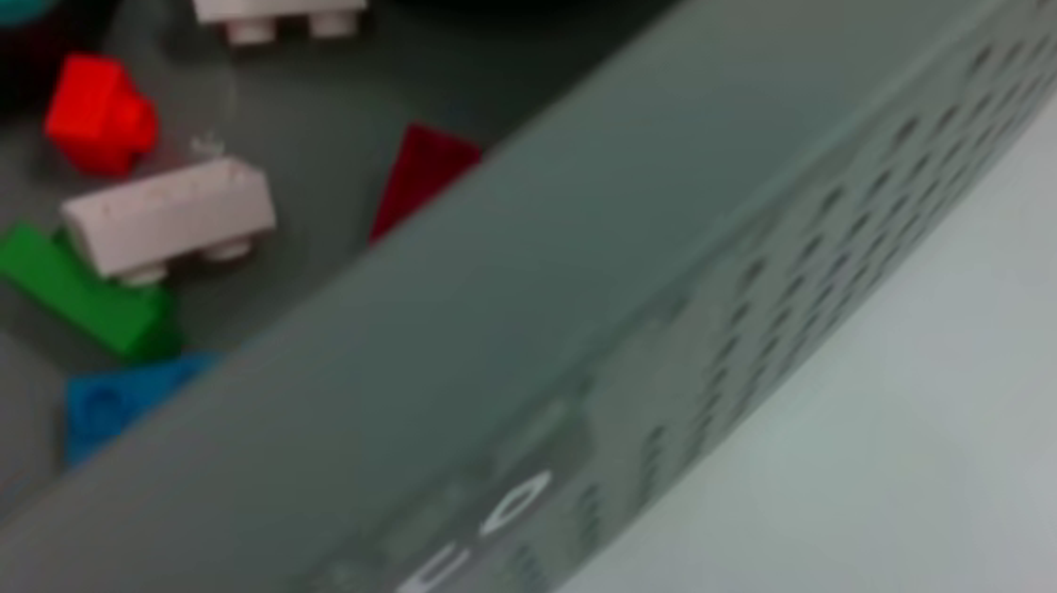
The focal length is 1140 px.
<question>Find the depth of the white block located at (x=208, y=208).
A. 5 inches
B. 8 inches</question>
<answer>B</answer>
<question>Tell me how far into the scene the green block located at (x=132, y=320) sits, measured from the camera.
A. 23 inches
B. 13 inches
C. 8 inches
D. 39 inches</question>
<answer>C</answer>
